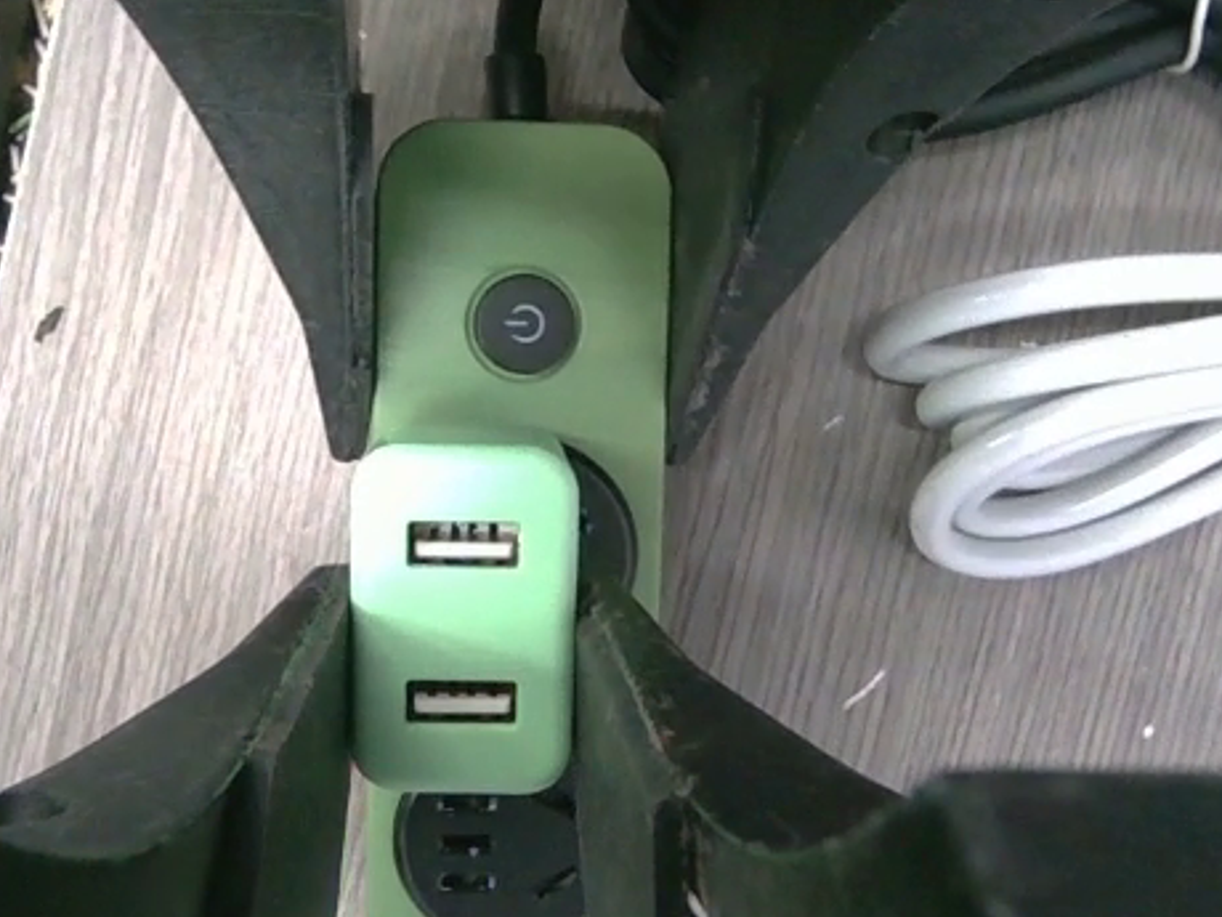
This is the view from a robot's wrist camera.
Edge to edge, how wide is the plug near [460, 617]? (in inches) Tell me briefly.
Looks like 1.0 inches.
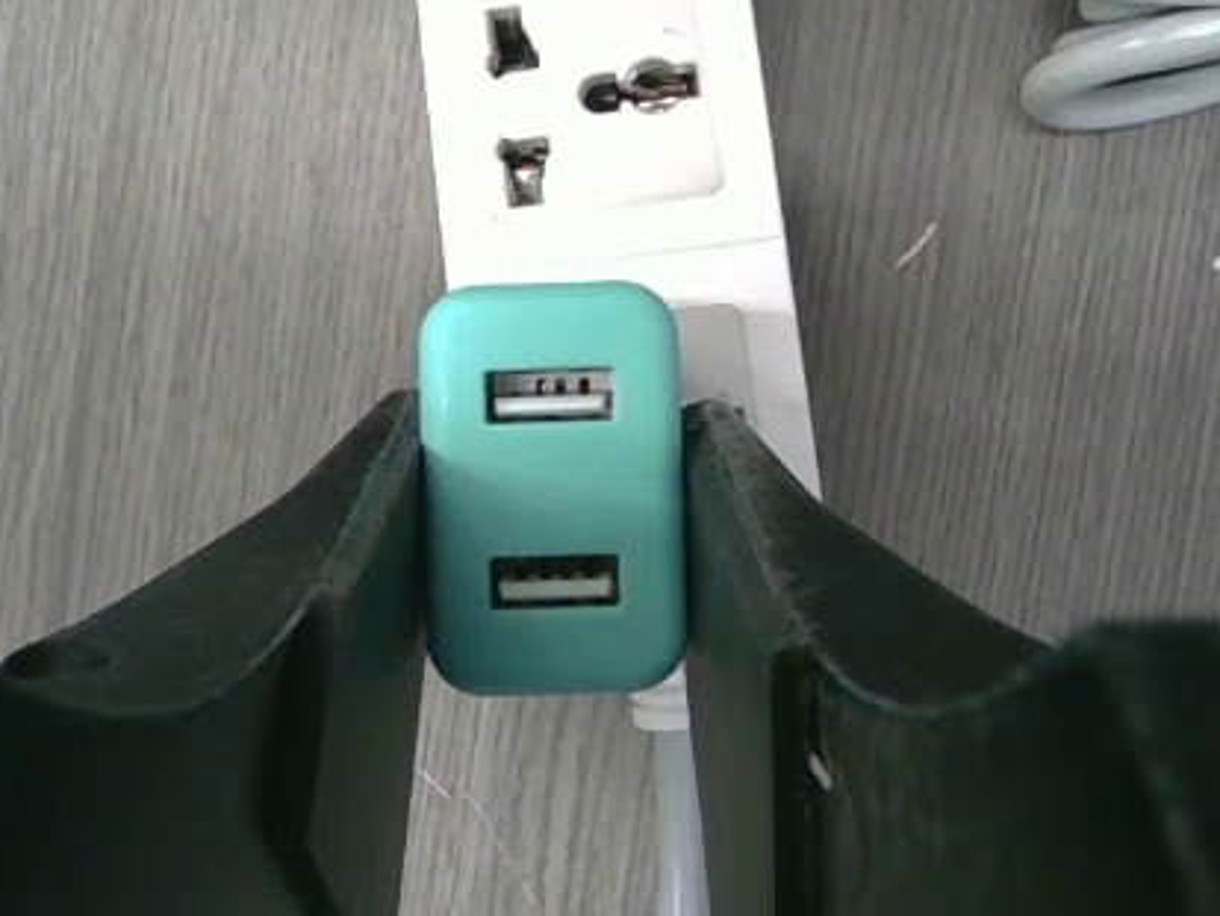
Edge to edge, how wide is the teal plug near [546, 487]? (in inches) Tell me briefly.
Looks like 1.0 inches.
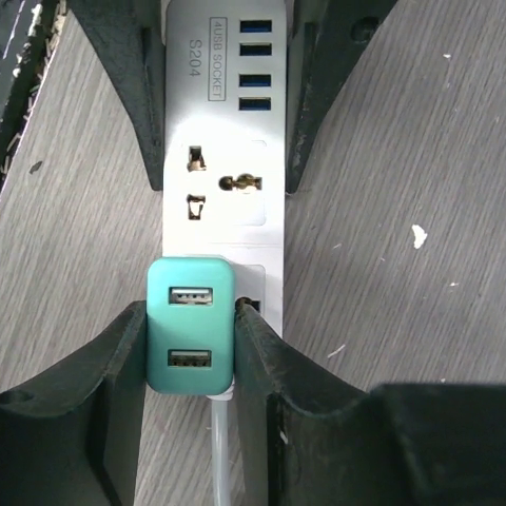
Edge to edge, how wide is the teal USB plug near [189, 315]? (in inches) Tell me briefly.
Looks like 1.0 inches.
